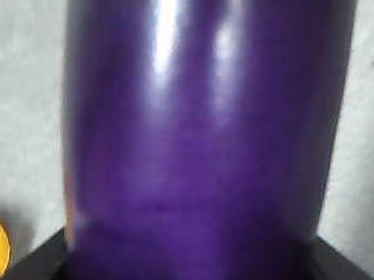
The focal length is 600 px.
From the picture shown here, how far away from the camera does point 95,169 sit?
0.08 m

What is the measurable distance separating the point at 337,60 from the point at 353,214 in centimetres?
23.8

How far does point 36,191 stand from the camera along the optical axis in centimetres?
34.0

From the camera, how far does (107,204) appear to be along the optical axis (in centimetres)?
8.0

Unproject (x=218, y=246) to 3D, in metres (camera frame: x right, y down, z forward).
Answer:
(0.004, 0.014, 0.079)

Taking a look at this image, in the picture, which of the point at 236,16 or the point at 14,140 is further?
the point at 14,140

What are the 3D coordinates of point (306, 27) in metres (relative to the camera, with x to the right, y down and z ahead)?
(0.015, -0.014, 0.073)

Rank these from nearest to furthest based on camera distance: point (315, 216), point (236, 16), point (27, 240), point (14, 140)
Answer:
point (236, 16)
point (315, 216)
point (27, 240)
point (14, 140)

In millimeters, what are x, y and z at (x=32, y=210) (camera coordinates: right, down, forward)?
(-86, 39, 337)

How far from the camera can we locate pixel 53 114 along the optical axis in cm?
35.5

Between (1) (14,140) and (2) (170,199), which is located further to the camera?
(1) (14,140)

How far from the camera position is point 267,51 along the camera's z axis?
0.234 ft

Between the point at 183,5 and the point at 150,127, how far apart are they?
0.051 feet

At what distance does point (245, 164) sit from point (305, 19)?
1.9 cm

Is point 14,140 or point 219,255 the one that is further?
point 14,140

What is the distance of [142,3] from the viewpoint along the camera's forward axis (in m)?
0.07

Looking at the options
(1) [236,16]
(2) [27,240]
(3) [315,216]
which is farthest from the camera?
(2) [27,240]

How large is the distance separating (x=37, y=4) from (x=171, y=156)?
336 millimetres

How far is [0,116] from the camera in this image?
1.187 ft

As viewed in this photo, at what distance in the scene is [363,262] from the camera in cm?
29.6

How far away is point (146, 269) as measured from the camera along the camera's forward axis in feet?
0.27
